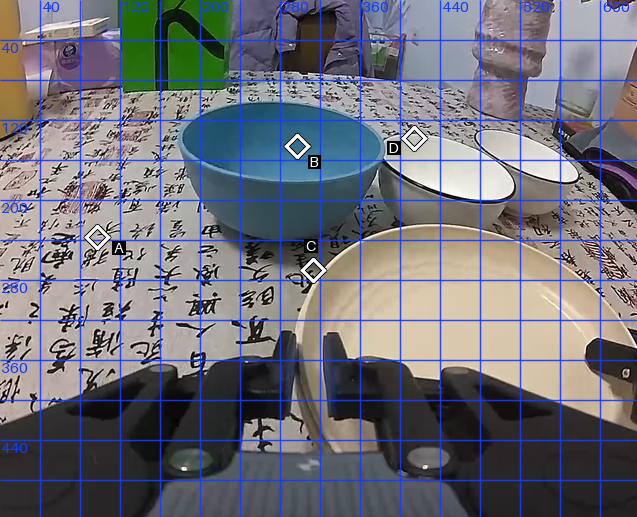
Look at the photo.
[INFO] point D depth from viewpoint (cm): 35.0
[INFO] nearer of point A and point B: point A
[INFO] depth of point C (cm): 28.3
